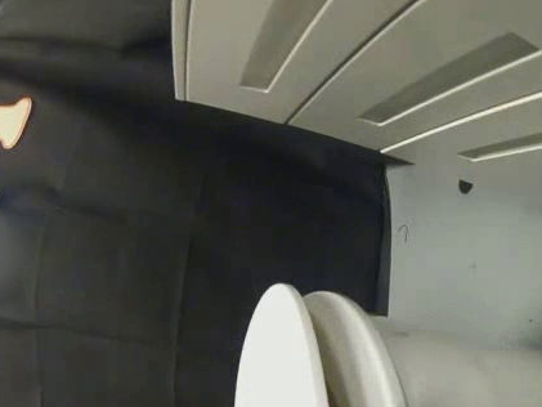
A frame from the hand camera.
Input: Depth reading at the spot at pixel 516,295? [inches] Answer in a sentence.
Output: From the lens, the spot at pixel 516,295 is about 23 inches away.
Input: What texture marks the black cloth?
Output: Creases and fold lines
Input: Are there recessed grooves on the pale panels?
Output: Yes, the pale panels have recessed grooves.
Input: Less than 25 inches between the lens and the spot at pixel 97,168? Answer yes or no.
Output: No
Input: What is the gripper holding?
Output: The gripper doesn't appear to be holding anything.
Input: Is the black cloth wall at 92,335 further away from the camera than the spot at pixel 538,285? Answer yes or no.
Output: Yes
